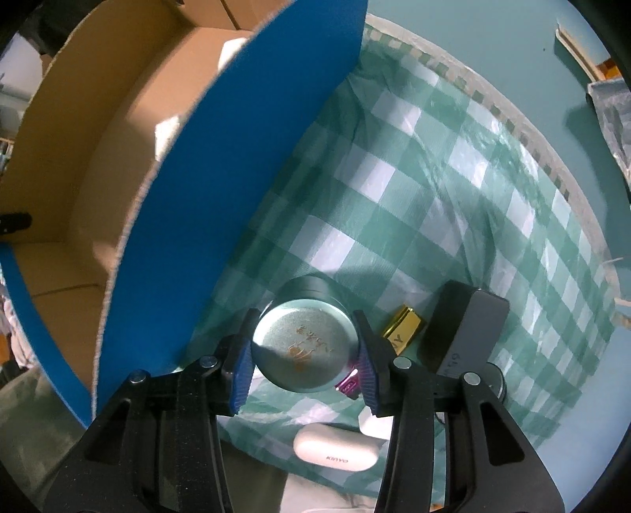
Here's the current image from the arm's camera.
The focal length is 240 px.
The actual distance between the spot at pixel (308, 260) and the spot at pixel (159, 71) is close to 0.252 m.
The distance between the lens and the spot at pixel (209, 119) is 0.062 m.
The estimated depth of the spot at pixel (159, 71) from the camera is 0.165 m.
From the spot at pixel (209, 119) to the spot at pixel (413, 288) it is 0.157 m.
